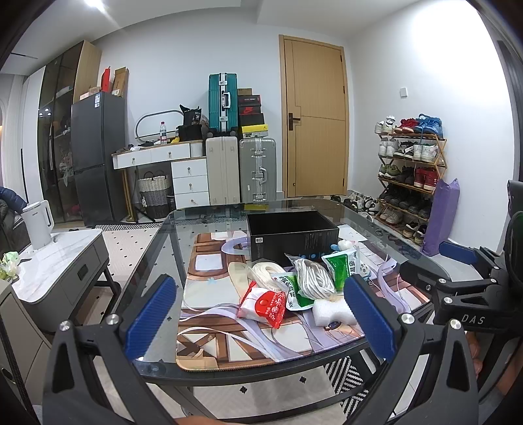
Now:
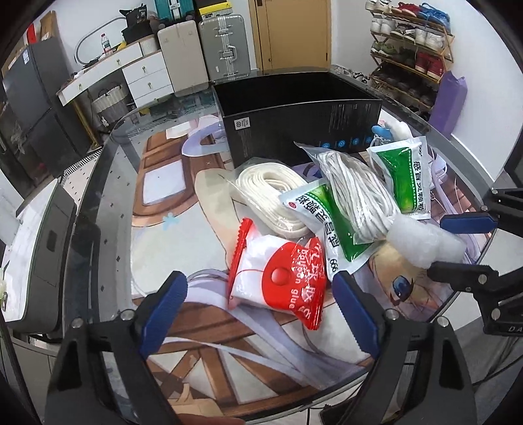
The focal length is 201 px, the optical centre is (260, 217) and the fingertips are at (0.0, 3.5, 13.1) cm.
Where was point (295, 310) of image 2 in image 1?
[267, 315]
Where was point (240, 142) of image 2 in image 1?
[257, 249]
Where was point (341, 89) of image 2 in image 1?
[320, 222]
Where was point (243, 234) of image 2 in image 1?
[250, 286]
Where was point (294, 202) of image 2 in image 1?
[277, 278]
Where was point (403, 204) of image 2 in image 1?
[339, 283]
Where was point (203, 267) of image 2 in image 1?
[227, 302]
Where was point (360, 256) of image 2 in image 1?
[308, 306]
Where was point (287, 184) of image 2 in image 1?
[277, 272]
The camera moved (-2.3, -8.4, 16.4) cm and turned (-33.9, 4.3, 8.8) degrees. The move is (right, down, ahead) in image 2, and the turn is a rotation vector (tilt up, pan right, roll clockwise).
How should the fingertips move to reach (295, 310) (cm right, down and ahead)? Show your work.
Match in image 1: (267, 315)
Lens distortion: small
Corrected for the turn = (267, 315) rotated by (33.9, -4.3, -8.8) degrees = (256, 189)
Shift in y = 189 - 310 = -121 px
Pixels from centre = 189 - 217 = -28 px
Depth = (focal length × move down - pixels from centre × move ahead) / shift = (201 × (-8.4) - (-28) × 16.4) / (-121) = (-1688.4 - (-459.2)) / (-121) = -1229.2 / (-121) = 10.2 cm
Right of the camera ≈ 1.9 cm
Down from the camera ≈ 5.2 cm
Offset = (right, down, depth) - fingertips = (1.9, 5.2, 10.2) - (0.0, 3.5, 13.1) = (1.9, 1.7, -2.9) cm
Between the fingers? maybe
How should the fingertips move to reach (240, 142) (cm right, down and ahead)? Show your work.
Match in image 1: (257, 249)
Lens distortion: too large to triangulate
Estimated depth ≈ 17.1 cm
Right of the camera ≈ -1.8 cm
Down from the camera ≈ -6.7 cm
Offset = (right, down, depth) - fingertips = (-1.8, -6.7, 17.1) - (0.0, 3.5, 13.1) = (-1.8, -10.2, 4.0) cm
Between the fingers? no
